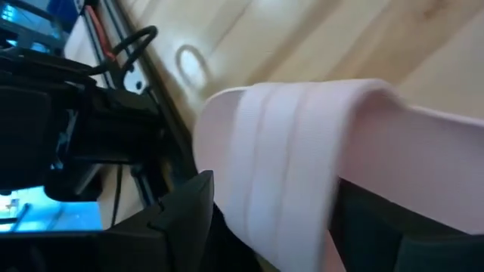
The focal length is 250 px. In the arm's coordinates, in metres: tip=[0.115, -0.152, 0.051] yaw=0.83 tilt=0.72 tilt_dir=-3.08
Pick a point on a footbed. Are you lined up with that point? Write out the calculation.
Footbed: pixel (446, 151)
Spot straight below the gripper: (277, 179)
Offset right in the image ≈ 0.071 m
Offset up in the image ≈ 0.014 m
Image right, in the arm's axes = (cos(yaw), sin(yaw)) = (cos(0.83), sin(0.83)) = (0.675, 0.738)
Image up, in the arm's axes = (-sin(yaw), cos(yaw)) = (-0.738, 0.675)
Move = offset right × image right + offset up × image up = 0.071 × (0.675, 0.738) + 0.014 × (-0.738, 0.675) = (0.038, 0.062) m
New position = tip + move = (0.115, -0.152) + (0.038, 0.062) = (0.153, -0.090) m
Distance to move = √(0.038² + 0.062²) = 0.073 m
Lined up (within 0.02 m)? 0.073 ≥ 0.02, so no
